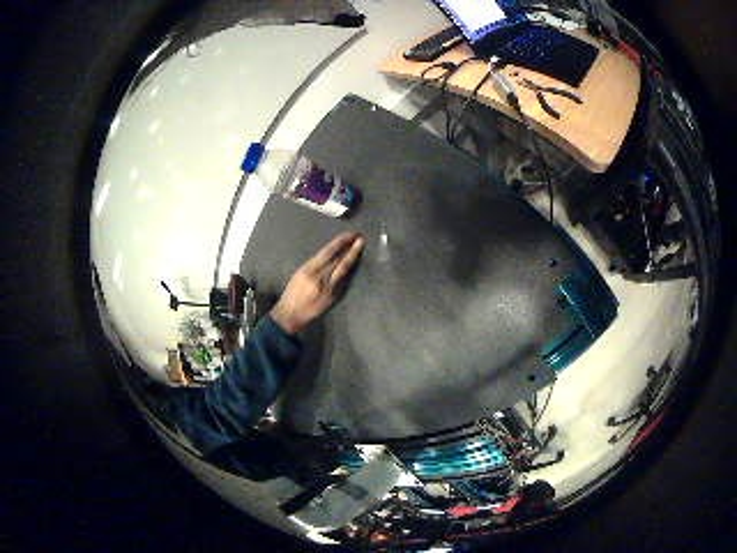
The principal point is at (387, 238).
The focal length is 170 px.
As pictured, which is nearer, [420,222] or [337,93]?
[420,222]

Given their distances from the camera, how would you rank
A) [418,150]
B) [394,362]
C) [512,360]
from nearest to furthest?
[512,360]
[394,362]
[418,150]

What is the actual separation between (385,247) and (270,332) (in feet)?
0.71

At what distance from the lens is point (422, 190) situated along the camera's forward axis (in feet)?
0.83

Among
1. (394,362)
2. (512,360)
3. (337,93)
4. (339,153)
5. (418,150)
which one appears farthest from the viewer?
(337,93)

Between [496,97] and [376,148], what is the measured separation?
0.25m

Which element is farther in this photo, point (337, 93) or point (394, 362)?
point (337, 93)

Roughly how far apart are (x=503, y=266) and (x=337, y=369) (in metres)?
0.32

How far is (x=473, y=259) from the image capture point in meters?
0.20

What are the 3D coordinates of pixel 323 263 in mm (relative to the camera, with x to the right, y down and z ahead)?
(-115, 41, 239)

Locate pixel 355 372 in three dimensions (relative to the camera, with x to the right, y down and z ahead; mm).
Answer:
(-76, 221, 234)

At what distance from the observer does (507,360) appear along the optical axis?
146 mm

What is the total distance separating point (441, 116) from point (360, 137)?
2.191ft

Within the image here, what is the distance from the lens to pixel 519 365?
0.453ft

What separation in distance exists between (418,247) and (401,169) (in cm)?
13.6

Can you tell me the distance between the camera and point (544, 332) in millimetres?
136

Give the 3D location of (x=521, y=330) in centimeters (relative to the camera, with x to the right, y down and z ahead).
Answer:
(12.6, 10.1, 14.9)

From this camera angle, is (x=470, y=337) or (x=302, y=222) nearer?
(x=470, y=337)

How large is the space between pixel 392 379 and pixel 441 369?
0.08 metres

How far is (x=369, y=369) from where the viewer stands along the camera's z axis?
0.22 metres

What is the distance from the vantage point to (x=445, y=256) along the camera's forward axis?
0.21m

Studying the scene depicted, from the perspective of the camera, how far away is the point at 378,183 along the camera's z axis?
0.30 meters

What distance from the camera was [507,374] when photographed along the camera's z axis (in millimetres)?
140
